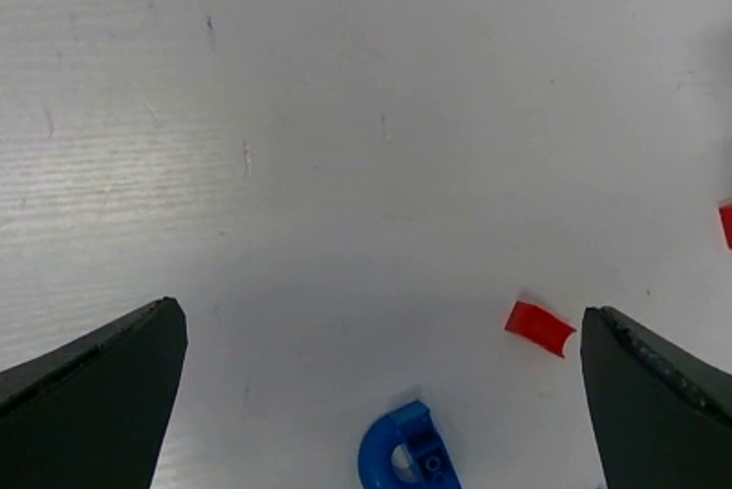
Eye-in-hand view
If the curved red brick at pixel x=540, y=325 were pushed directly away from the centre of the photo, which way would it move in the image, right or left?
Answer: Right
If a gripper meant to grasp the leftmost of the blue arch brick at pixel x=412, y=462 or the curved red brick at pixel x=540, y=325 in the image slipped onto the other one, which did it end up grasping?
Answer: The curved red brick
